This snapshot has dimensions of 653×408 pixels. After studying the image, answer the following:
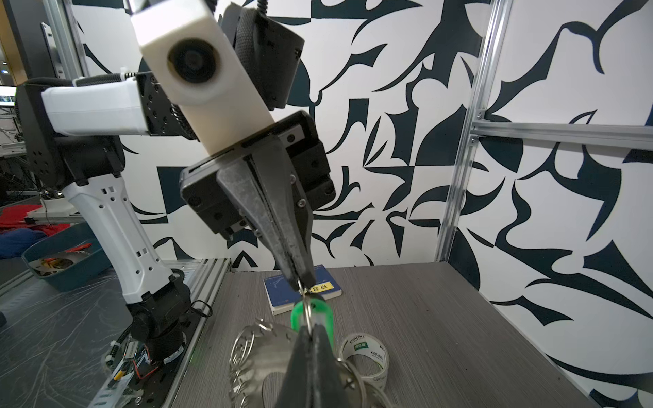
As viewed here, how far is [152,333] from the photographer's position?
39.3 centimetres

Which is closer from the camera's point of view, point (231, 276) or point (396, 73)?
point (396, 73)

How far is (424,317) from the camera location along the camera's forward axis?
544 mm

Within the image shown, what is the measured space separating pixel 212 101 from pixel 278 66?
0.09 meters

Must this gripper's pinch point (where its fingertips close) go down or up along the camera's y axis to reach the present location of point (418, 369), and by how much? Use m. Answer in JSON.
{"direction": "down", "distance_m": 0.239}

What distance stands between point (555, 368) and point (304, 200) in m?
0.62

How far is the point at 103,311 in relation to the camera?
545 mm

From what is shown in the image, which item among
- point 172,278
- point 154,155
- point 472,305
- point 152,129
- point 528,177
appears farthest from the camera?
point 154,155

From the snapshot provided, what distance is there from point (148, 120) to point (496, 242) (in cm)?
78.4

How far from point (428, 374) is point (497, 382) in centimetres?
12.2

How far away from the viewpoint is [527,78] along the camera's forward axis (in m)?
0.52

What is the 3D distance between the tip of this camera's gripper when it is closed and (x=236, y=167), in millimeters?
97

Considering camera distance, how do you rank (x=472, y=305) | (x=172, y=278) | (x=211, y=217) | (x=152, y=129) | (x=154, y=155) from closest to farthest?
(x=211, y=217) < (x=152, y=129) < (x=172, y=278) < (x=472, y=305) < (x=154, y=155)

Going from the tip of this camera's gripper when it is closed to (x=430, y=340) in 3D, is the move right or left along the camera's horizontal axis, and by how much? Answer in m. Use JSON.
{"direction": "right", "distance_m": 0.255}

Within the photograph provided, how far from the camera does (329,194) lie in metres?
0.19

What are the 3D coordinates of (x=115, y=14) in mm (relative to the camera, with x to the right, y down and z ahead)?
(-444, -408, 517)

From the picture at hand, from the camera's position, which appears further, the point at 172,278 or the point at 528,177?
the point at 528,177

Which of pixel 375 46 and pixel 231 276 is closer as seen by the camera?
pixel 375 46

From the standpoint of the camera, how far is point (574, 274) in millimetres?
442

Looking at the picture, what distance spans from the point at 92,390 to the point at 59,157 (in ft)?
1.22

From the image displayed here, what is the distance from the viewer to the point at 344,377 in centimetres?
6.4

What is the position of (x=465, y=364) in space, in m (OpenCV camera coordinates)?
(0.297, 0.287, 0.443)

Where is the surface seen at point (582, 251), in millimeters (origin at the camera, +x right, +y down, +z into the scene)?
(510, 80, 431)

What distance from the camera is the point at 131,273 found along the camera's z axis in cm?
37.0

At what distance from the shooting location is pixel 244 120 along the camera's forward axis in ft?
0.49

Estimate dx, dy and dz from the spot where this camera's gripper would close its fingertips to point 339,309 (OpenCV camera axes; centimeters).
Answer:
(6.8, 18.9, 46.9)

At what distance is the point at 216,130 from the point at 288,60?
94mm
